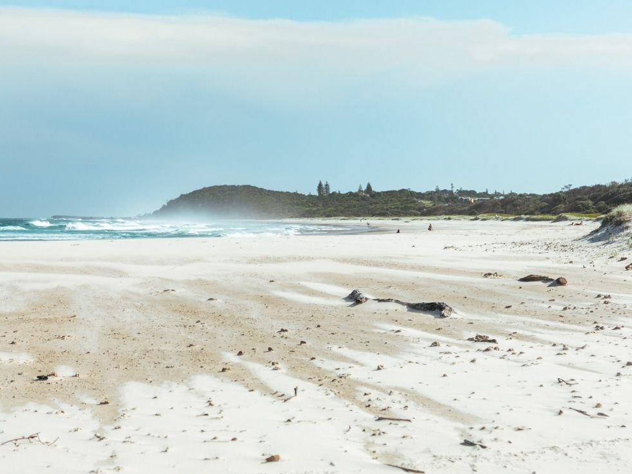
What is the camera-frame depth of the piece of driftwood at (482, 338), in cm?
703.1
